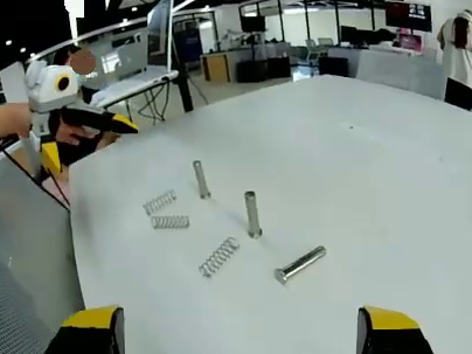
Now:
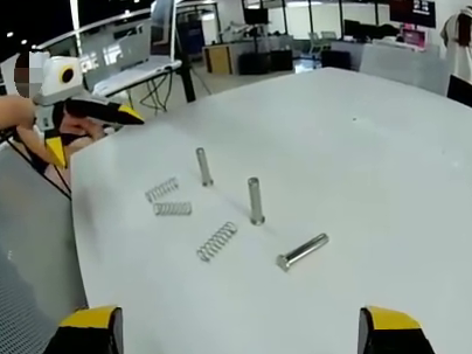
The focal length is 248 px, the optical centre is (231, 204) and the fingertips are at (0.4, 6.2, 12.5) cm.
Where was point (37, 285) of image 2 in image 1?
[37, 295]
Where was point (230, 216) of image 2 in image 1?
[230, 230]
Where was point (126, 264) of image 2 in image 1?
[126, 277]
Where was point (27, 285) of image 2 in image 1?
[27, 295]
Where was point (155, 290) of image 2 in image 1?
[156, 303]
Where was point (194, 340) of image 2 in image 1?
[196, 351]
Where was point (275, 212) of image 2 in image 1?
[272, 225]
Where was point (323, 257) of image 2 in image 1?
[321, 270]
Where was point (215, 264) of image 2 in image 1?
[216, 280]
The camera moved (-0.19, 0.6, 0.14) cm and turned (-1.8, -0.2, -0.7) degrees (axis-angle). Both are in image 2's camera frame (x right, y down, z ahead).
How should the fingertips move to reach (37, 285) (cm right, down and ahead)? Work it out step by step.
Match in image 1: (37, 295)
Lens distortion: too large to triangulate
Estimated depth ≈ 20.7 cm
Right of the camera ≈ -22.1 cm
Down from the camera ≈ 9.3 cm
From the fingertips = (right, down, depth) - fingertips = (-22.1, 9.3, 20.7) - (0.4, 6.2, 12.5) = (-22.5, 3.1, 8.2) cm
Would the fingertips close on that exact spot? no
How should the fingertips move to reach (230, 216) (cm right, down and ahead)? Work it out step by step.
Match in image 1: (230, 230)
Lens distortion: small
Corrected for the turn = (230, 230) rotated by (1.8, 0.2, 0.7) degrees = (231, 222)
Disparity in y = 222 - 216 = 6 px, too small to triangulate
Estimated depth ≈ 30.3 cm
Right of the camera = (x - centre x) × depth / focal length = (230 - 231) × 30.3 / 248 = -0.1 cm
Down from the camera = (y - centre y) × depth / focal length = (216 - 204) × 30.3 / 248 = 1.5 cm
From the fingertips = (right, down, depth) - fingertips = (-0.1, 1.5, 30.3) - (0.4, 6.2, 12.5) = (-0.5, -4.7, 17.8) cm
Would the fingertips close on that exact spot? no
